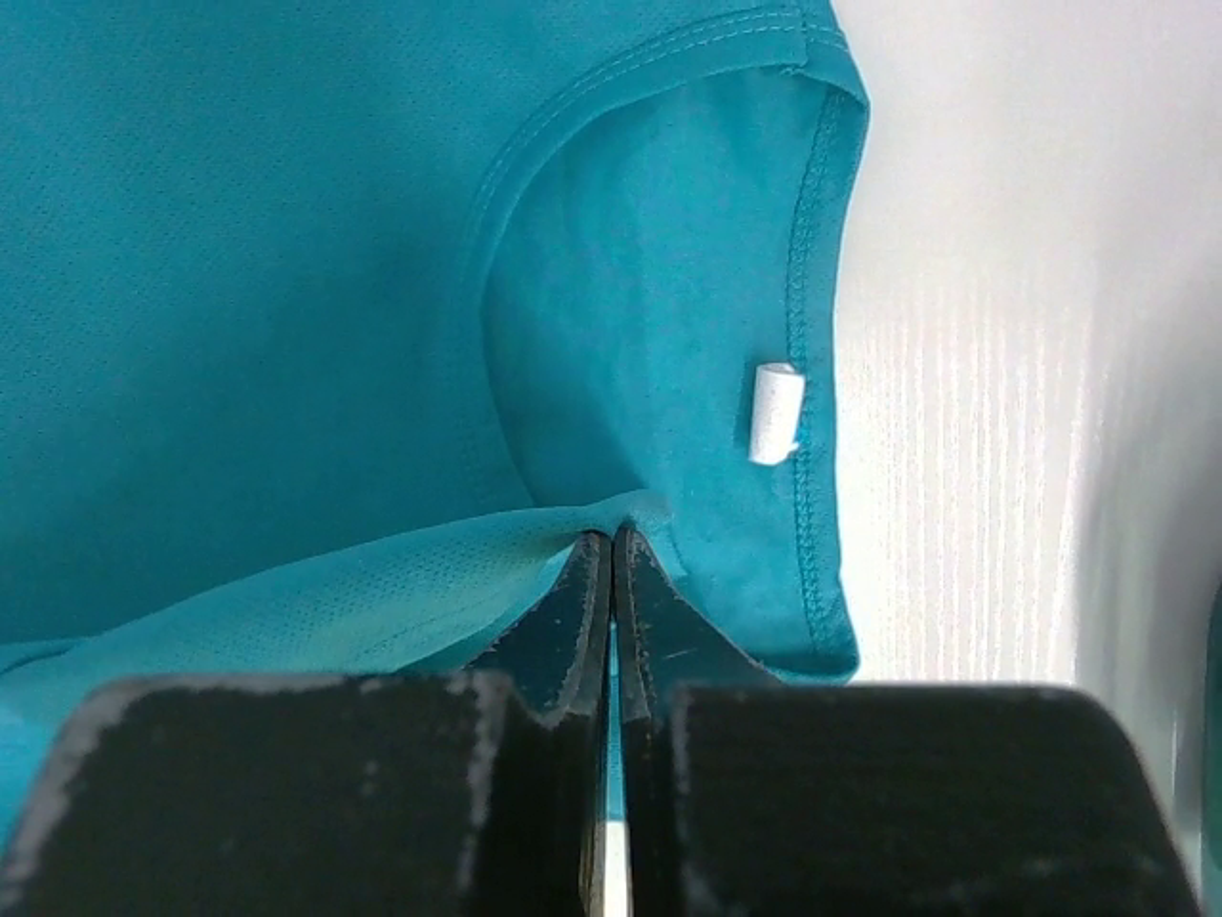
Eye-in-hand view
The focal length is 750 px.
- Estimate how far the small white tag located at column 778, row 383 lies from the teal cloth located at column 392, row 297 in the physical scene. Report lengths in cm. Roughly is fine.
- From the teal cloth located at column 392, row 297 to the small white tag located at column 778, row 383 it is 10cm.
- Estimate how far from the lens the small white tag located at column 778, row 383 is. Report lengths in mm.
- Along the camera's viewing axis, the small white tag located at column 778, row 383 is 200mm out.
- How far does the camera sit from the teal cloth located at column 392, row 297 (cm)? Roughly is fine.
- The distance from the camera to the teal cloth located at column 392, row 297 is 20cm.
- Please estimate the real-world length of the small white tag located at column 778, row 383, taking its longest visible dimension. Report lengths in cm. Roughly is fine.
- Based on the photo, the length of the small white tag located at column 778, row 383 is estimated at 3cm.
